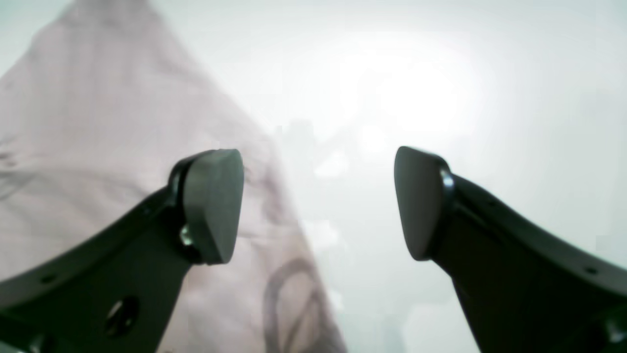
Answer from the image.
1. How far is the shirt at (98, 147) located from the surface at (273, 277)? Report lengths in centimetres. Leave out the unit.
17.0
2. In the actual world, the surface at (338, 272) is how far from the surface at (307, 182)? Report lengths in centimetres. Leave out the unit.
7.3
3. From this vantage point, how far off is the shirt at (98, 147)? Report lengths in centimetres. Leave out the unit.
20.9
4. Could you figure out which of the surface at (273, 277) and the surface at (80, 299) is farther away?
surface at (273, 277)
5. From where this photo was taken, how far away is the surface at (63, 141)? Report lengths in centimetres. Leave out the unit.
20.9
